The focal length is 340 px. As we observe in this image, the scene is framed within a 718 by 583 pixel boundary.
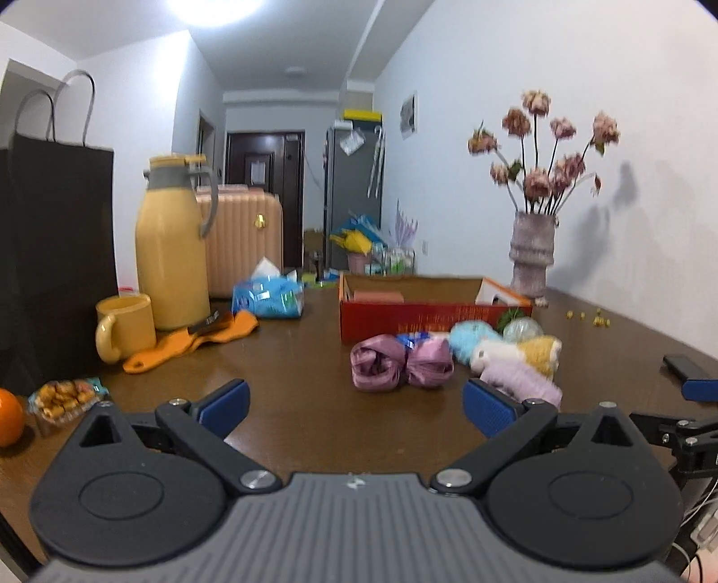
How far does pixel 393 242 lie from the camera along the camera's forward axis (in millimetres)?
2914

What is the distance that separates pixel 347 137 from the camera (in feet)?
9.864

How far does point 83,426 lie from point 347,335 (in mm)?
451

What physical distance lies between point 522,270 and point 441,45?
1.725 m

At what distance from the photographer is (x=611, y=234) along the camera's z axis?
0.735m

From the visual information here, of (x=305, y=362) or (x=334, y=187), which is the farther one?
(x=334, y=187)

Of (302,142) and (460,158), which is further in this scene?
(302,142)

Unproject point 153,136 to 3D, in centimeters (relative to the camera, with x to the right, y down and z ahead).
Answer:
(-174.9, -139.6, 222.4)

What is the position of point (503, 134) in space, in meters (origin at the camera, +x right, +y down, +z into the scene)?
(0.624, -0.708, 1.215)

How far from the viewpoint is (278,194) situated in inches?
182.44

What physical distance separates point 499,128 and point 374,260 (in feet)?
4.886

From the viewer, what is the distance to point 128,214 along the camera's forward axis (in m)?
2.339

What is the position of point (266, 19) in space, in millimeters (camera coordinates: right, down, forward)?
(-799, -2458, 2085)

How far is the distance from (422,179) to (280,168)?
304.6 cm

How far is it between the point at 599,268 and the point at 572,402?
0.676 metres

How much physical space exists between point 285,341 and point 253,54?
12.059 ft

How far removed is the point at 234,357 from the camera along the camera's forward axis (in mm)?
444

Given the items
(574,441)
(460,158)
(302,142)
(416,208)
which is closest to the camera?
(574,441)

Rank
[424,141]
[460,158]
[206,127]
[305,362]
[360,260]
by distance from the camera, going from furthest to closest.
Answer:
[206,127] → [360,260] → [424,141] → [460,158] → [305,362]

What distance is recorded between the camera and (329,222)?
127.50 inches

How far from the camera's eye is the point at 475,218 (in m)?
1.539

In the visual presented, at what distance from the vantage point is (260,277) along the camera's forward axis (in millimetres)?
625

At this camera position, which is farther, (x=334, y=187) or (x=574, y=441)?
(x=334, y=187)
